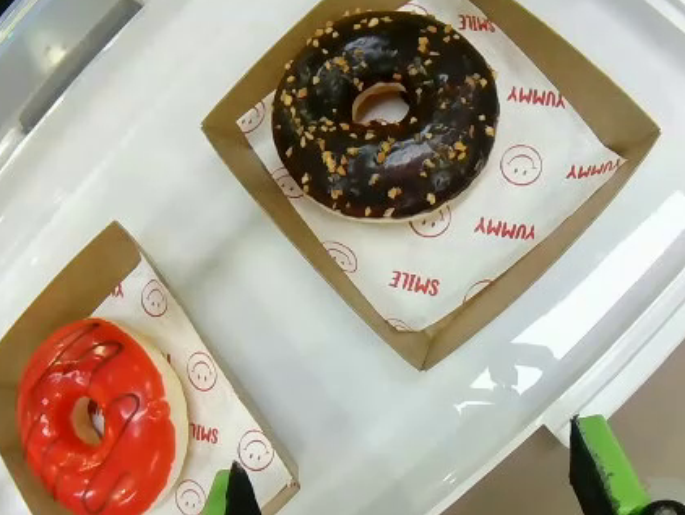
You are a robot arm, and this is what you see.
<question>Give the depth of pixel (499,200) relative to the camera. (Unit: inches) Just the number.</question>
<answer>9.4</answer>
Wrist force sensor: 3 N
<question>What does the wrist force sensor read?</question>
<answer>3 N</answer>
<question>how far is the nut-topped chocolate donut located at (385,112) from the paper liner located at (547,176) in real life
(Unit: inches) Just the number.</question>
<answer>2.9</answer>
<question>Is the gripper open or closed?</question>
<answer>The gripper is open.</answer>
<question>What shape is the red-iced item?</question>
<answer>It is a ring with a hole in the middle.</answer>
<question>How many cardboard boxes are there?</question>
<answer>There are two cardboard boxes.</answer>
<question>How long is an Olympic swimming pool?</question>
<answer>50 metres</answer>
